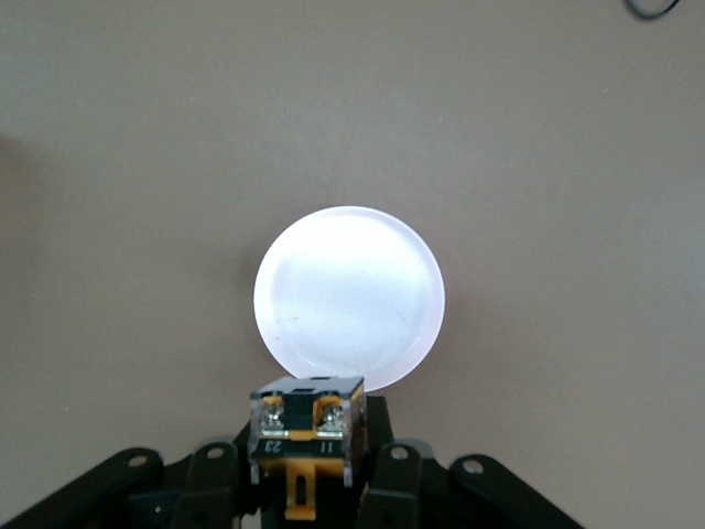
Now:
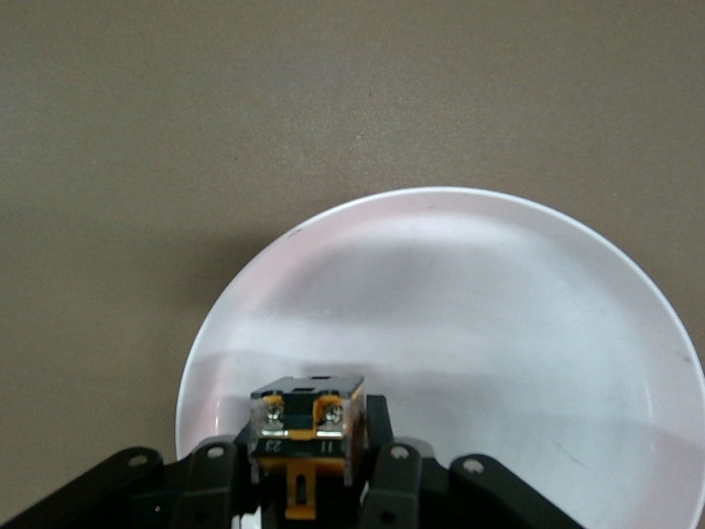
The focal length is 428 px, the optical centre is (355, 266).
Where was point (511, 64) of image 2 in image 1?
[400, 166]
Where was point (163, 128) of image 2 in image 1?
[266, 166]
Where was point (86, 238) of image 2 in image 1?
[226, 203]
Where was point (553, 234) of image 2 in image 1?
[402, 229]
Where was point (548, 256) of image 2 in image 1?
[400, 237]
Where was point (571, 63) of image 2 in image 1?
[420, 170]
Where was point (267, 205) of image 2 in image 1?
[302, 202]
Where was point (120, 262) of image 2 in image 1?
[238, 215]
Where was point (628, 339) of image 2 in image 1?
[424, 271]
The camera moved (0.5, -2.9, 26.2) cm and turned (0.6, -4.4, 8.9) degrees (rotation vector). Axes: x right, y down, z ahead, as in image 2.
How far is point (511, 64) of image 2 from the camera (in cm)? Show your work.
In image 1: (400, 166)
Lens distortion: small
Corrected for the turn = (400, 166) rotated by (-0.6, 4.4, -8.9) degrees = (417, 161)
Shift in y = 161 - 64 = 97 px
Pixels from centre = 161 - 266 = -105 px
Depth = (focal length * move down - pixels from centre * move ahead) / shift = (428 * (-2.9) - (-105) * 26.2) / 97 = (-1241.2 - (-2751)) / 97 = 1509.8 / 97 = 15.6 cm
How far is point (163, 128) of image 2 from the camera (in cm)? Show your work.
In image 1: (266, 166)
Lens distortion: small
Corrected for the turn = (266, 166) rotated by (-0.6, 4.4, -8.9) degrees = (286, 184)
Shift in x = 286 - 163 = 123 px
Pixels from centre = 286 - 355 = -69 px
Depth = (focal length * move right - pixels from centre * move ahead) / shift = (428 * 0.5 - (-69) * 26.2) / 123 = (214 - (-1807.8)) / 123 = 2021.8 / 123 = 16.4 cm
